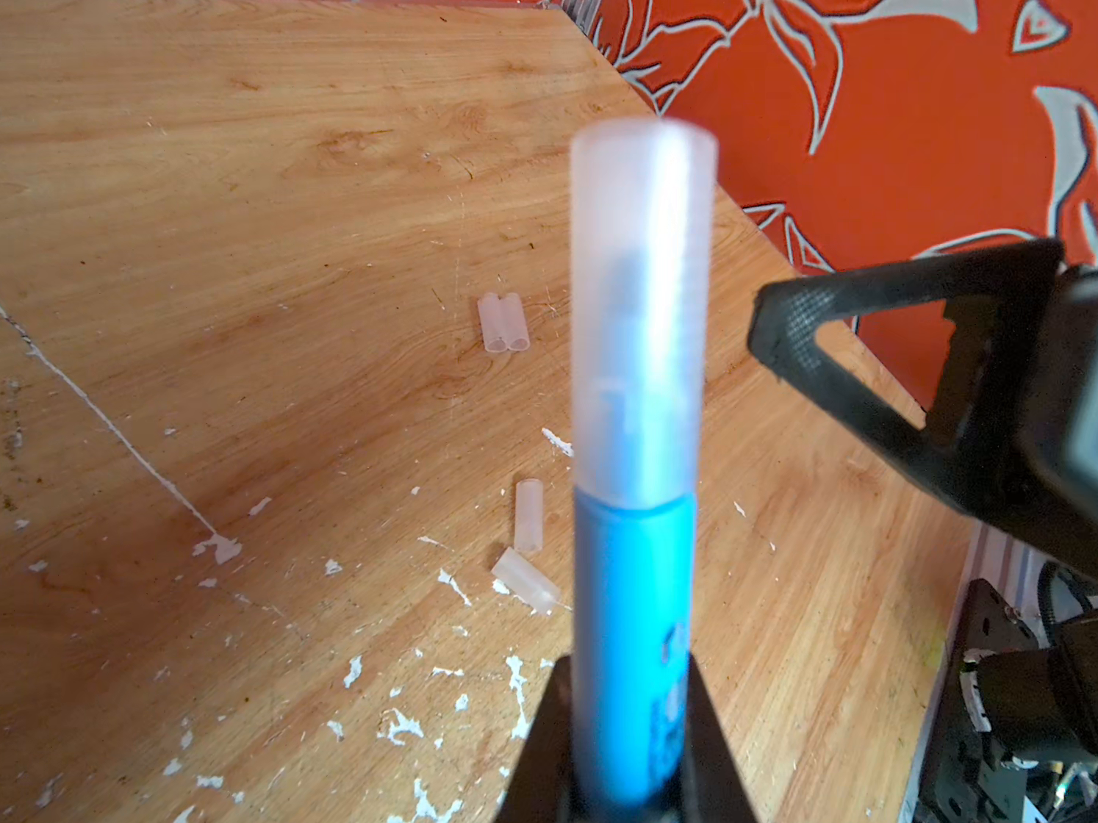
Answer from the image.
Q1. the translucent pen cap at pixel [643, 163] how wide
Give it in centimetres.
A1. 1.4

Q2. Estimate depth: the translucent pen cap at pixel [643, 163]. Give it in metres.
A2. 0.046

